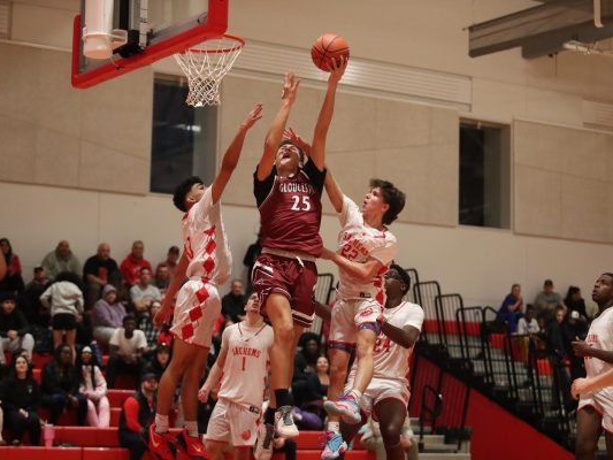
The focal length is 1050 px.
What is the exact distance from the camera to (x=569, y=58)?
889 inches

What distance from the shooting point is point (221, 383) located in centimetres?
1054

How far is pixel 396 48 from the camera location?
820 inches

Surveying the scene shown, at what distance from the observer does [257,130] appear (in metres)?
19.1

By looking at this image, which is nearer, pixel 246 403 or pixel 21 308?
pixel 246 403

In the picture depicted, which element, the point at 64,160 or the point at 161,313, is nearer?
the point at 161,313

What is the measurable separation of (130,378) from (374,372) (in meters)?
5.80

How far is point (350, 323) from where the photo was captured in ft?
29.5

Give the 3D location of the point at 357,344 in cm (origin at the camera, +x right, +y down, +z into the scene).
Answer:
(42, 96, 879)

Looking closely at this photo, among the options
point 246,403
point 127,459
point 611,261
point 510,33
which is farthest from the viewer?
point 611,261

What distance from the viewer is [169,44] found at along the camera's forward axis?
27.7 ft

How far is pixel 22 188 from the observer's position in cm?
1756

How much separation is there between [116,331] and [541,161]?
10.9 meters

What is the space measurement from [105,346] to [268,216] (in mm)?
7986

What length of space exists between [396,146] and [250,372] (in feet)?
35.9

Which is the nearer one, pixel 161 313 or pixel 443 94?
pixel 161 313

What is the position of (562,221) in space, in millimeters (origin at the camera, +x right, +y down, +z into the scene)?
(5410, -182, 22093)

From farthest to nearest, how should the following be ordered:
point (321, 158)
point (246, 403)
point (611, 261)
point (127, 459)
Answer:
point (611, 261) → point (127, 459) → point (246, 403) → point (321, 158)

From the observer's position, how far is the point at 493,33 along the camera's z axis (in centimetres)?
1937

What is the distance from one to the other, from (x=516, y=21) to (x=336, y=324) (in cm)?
1132

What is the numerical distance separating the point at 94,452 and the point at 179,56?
4596 mm

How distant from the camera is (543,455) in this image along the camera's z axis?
15331mm

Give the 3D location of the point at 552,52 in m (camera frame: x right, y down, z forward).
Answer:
(4.97, -3.59, 21.16)
